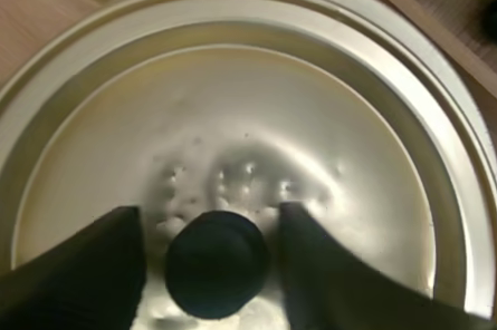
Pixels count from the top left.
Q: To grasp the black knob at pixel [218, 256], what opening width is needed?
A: 0.027 m
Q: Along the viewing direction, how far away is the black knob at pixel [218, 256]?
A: 0.106 m
